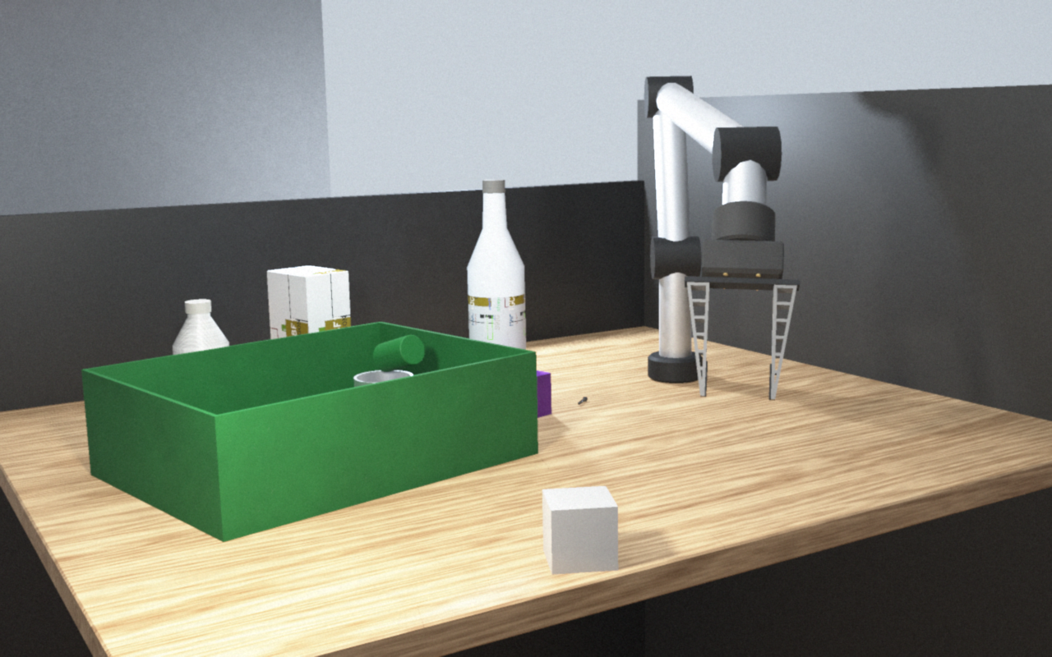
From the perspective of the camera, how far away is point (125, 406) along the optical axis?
1214 millimetres

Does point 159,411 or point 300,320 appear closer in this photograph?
point 159,411

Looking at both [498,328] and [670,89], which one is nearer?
[498,328]

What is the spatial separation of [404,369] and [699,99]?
0.522 m

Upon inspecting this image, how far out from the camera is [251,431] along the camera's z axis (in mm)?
1098

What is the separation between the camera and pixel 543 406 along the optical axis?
4.998 feet

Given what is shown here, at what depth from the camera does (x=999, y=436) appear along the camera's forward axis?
1.390m

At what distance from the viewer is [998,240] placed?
1488 mm

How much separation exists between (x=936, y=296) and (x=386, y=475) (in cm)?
81.0

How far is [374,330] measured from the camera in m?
1.543

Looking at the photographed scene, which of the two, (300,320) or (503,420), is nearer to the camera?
(503,420)

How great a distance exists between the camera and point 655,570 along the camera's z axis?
101.7cm

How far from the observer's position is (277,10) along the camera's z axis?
6.192 metres

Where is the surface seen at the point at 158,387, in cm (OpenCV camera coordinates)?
(-42.0, 6.7, 134.7)

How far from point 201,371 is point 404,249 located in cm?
56.7

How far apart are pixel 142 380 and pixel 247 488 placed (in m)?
0.302

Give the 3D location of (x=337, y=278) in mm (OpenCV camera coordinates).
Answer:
(-249, -66, 1558)
